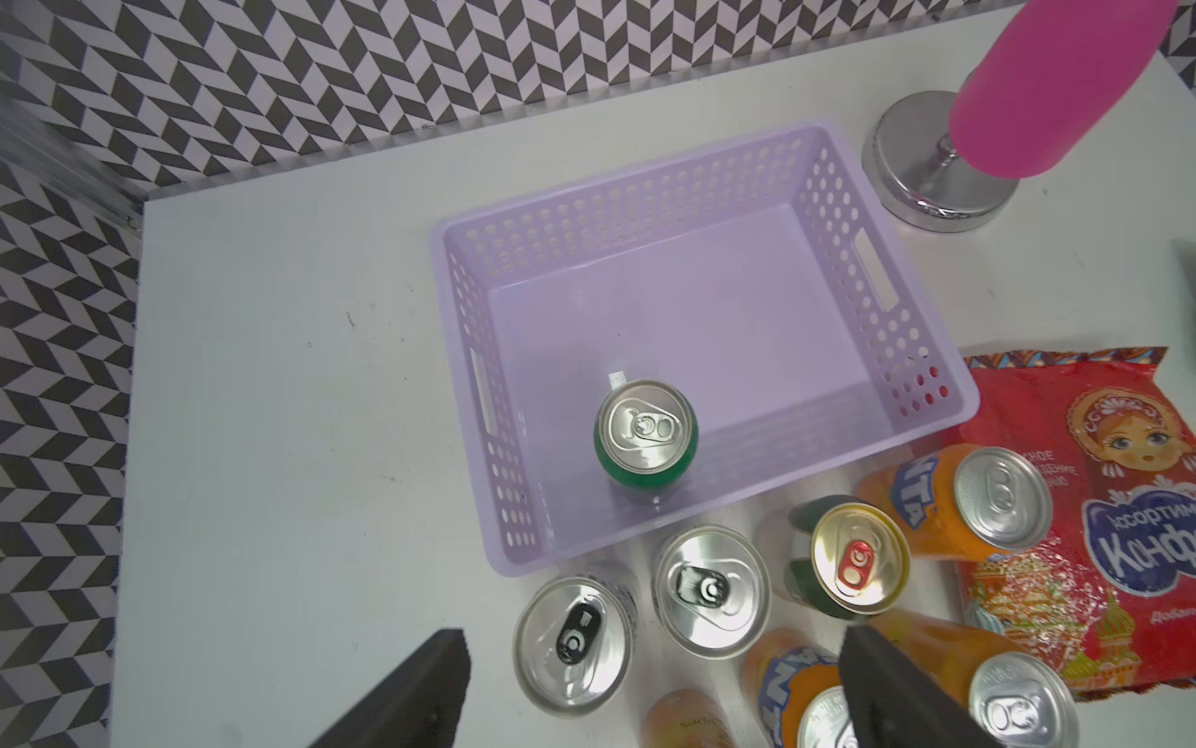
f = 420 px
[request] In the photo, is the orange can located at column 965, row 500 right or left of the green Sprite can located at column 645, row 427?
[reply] right
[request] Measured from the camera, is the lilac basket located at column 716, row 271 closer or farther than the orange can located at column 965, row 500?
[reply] farther
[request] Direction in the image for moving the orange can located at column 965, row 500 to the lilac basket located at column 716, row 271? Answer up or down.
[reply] up
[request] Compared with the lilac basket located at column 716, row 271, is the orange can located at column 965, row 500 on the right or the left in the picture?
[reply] right
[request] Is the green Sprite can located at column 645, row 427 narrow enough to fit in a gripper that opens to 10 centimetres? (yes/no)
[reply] yes
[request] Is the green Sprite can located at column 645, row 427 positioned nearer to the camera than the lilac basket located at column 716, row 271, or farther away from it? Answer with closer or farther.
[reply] closer
